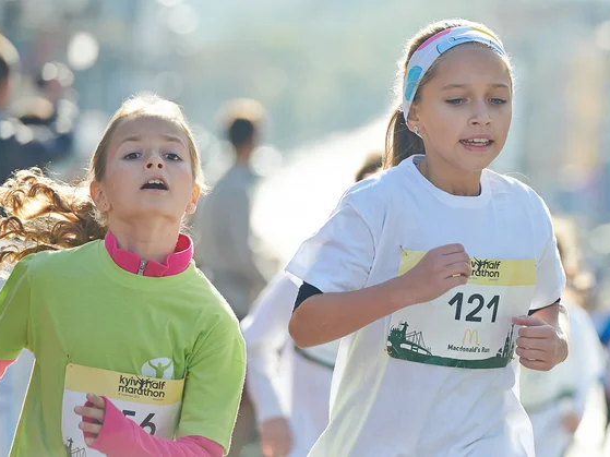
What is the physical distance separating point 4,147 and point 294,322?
232 inches

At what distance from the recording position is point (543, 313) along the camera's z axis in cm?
831

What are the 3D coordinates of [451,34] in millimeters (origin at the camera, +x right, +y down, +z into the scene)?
(409, -544, 8008)

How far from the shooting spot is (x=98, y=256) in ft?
24.3

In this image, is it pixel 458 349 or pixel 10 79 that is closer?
pixel 458 349

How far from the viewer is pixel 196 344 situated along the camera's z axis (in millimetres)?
7187

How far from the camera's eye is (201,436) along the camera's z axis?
277 inches

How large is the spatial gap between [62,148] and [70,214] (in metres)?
6.36

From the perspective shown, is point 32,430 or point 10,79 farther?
point 10,79

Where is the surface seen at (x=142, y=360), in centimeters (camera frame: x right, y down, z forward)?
(-40, 33, 712)

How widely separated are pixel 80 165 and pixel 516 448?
78.3ft

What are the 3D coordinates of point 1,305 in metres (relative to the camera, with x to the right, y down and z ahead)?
(-0.79, 0.20, 7.42)

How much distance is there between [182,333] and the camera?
716 cm

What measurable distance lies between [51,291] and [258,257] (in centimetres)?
1299

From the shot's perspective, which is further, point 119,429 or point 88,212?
point 88,212

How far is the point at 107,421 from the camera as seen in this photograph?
6601 millimetres

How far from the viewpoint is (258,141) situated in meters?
20.2

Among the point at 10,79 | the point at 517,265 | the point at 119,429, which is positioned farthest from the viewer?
the point at 10,79

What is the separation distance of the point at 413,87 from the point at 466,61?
266mm

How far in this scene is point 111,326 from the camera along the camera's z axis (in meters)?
7.12

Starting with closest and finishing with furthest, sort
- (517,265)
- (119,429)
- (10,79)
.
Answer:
1. (119,429)
2. (517,265)
3. (10,79)

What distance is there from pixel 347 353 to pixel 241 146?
11.5 meters

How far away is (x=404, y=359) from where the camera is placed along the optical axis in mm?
7606
